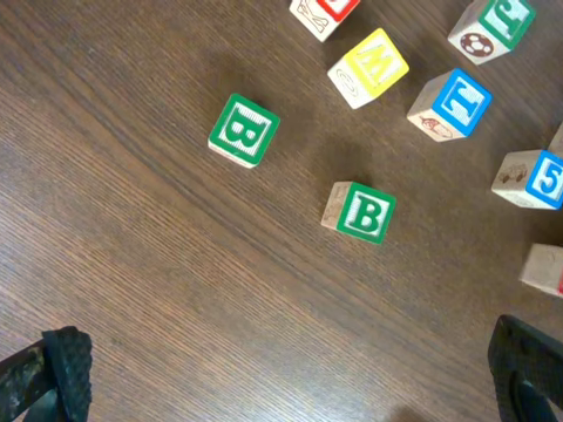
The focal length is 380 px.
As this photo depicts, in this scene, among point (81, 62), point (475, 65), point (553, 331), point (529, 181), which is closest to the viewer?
point (81, 62)

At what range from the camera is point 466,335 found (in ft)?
0.896

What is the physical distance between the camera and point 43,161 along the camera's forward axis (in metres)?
0.217

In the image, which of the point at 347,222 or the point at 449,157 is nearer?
the point at 347,222

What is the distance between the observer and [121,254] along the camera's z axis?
228 mm

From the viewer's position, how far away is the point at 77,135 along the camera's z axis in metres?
0.220

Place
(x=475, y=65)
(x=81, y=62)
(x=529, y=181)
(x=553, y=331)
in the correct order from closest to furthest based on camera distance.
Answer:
(x=81, y=62)
(x=529, y=181)
(x=475, y=65)
(x=553, y=331)

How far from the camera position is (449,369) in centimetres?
27.2

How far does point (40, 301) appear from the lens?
221 mm

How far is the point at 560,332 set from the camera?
0.287 meters

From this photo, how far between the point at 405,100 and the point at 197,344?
8.21 inches

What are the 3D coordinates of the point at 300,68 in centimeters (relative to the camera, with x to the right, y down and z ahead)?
(1.2, -9.0, 24.1)

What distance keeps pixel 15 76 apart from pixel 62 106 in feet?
0.095

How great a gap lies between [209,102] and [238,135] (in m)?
0.041

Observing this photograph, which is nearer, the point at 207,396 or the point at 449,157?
the point at 207,396

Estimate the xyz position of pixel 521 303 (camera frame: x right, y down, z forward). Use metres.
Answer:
(0.177, 0.068, 0.280)

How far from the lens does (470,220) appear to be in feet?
0.880

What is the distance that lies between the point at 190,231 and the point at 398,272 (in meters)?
0.141

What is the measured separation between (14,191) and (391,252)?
0.235 m

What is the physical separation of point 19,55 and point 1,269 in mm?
122

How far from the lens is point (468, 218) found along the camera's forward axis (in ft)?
0.879

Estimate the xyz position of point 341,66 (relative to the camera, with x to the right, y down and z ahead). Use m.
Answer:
(0.035, -0.084, 0.221)
